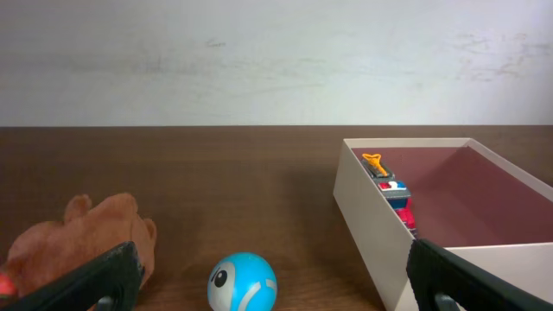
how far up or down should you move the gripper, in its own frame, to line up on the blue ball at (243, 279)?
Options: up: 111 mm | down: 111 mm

down: 111 mm

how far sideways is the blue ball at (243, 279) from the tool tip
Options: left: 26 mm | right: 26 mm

left: 26 mm

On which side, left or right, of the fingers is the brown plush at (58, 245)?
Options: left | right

left

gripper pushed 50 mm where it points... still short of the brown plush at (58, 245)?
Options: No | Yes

Yes

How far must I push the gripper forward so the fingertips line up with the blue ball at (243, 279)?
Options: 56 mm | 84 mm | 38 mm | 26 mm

84 mm

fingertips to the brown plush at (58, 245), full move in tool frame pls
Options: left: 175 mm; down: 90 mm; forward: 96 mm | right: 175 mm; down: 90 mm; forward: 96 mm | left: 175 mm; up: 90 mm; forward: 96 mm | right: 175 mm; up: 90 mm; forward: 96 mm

left: 175 mm; down: 90 mm; forward: 96 mm

